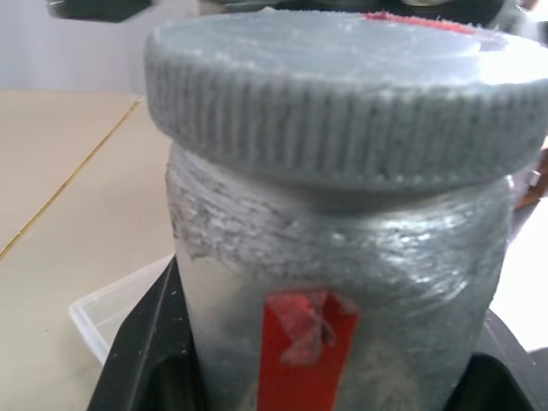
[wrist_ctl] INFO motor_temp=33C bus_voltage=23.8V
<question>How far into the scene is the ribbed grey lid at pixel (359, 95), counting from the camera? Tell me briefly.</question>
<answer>About 4.8 centimetres.</answer>
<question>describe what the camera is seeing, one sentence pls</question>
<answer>A close-up of a silvery-grey container with a ridged cap, held between dark gripper parts above a pale surface.</answer>
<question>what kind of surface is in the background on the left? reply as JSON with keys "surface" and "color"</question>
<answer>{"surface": "flat tabletop or floor with a thin seam line", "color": "beige"}</answer>
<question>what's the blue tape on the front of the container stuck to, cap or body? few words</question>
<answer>the body, but the tape is red</answer>
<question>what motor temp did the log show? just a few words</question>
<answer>33 C</answer>
